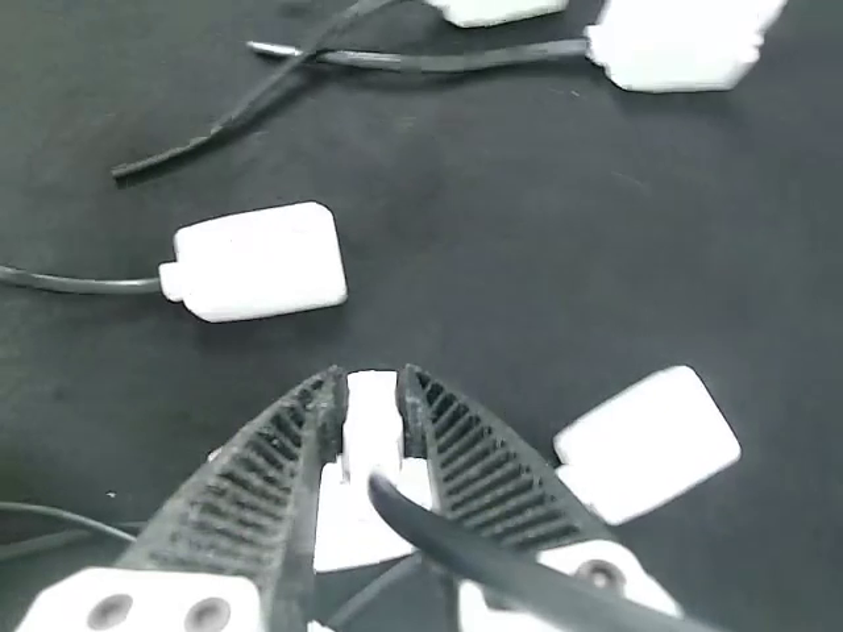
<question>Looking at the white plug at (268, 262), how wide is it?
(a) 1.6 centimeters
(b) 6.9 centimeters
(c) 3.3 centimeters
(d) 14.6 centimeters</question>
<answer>c</answer>
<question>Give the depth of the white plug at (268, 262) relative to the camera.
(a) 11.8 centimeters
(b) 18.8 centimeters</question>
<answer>b</answer>
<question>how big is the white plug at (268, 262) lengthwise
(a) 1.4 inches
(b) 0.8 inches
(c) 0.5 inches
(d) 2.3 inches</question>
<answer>d</answer>
